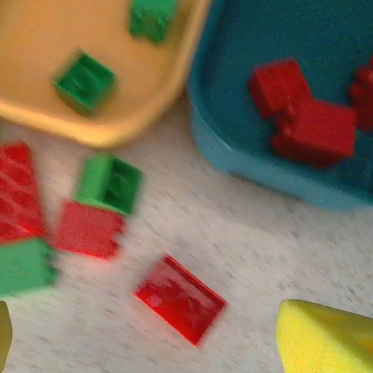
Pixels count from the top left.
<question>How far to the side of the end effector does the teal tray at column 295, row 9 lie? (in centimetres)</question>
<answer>Right by 12.6 centimetres</answer>
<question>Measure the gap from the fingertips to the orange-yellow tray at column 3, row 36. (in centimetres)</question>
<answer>About 25.1 centimetres</answer>
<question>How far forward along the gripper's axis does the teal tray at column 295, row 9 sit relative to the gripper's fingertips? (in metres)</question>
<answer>About 0.247 metres</answer>
